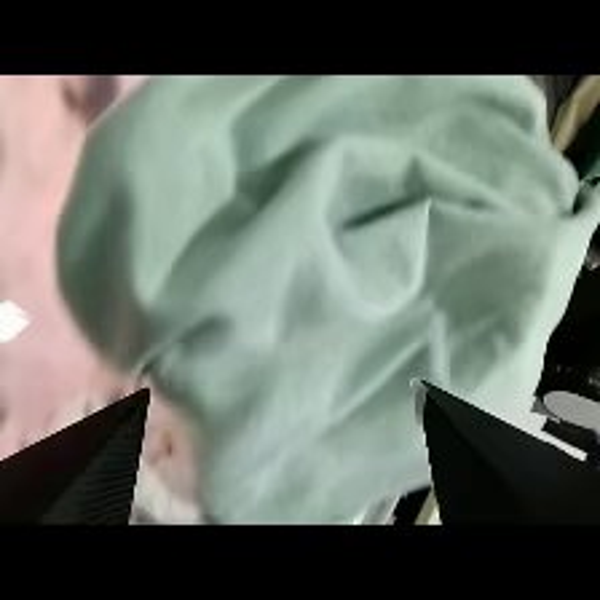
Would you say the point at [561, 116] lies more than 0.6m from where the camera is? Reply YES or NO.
YES

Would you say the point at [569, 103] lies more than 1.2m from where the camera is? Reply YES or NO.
NO

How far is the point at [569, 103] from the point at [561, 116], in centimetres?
The distance is about 1.8cm.

